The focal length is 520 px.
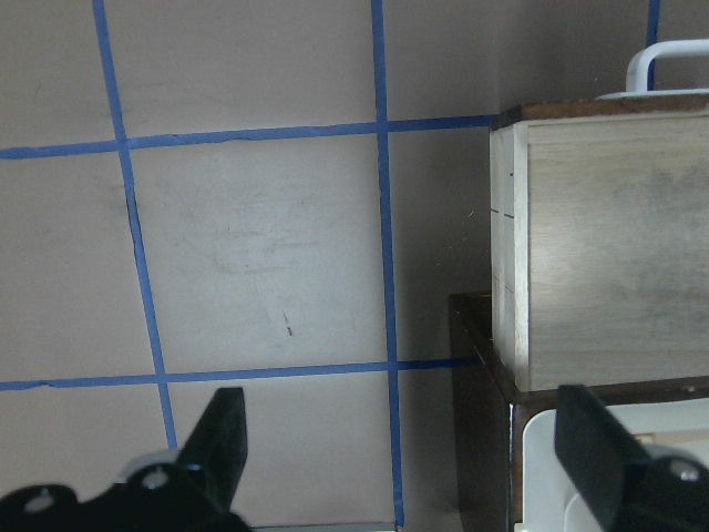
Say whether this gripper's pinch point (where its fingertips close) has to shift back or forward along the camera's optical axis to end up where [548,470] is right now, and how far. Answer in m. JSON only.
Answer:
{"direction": "forward", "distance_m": 0.116}

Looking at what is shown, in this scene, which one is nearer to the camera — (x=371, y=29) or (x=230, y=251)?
(x=371, y=29)

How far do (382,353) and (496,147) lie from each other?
0.251 m

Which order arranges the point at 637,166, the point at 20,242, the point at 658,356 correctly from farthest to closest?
the point at 20,242 → the point at 658,356 → the point at 637,166

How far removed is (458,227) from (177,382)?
12.80 inches

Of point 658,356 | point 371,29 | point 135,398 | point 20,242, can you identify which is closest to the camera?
point 658,356

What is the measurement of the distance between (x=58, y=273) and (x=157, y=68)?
22.1cm

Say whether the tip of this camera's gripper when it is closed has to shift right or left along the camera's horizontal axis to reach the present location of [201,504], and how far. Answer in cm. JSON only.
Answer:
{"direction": "left", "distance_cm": 3.9}

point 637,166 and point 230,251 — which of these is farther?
point 230,251

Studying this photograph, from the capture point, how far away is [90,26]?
0.449 metres

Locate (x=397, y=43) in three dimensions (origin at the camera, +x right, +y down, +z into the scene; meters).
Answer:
(0.030, -0.194, 0.453)

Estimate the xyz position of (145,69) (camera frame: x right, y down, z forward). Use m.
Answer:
(-0.193, -0.173, 0.458)

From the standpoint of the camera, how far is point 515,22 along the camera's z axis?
0.449 m

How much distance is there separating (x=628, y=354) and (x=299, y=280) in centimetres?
29.2

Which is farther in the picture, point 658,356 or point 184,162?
point 184,162

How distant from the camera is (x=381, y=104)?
0.466 meters

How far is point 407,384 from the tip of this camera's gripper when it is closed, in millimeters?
386

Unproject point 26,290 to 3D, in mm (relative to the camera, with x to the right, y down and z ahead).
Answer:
(-333, 26, 510)

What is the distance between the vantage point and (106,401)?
54.0 cm

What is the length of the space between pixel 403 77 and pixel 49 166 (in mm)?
337

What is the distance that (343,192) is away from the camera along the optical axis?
1.593 ft

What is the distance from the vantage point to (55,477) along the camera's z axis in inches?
22.17

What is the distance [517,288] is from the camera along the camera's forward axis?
12.98 inches

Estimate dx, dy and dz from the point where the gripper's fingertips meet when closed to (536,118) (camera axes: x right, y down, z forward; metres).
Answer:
(0.087, -0.122, 0.135)

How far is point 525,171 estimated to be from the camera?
31.6cm

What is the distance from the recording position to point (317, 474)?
56.1 cm

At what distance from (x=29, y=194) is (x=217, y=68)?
0.216 meters
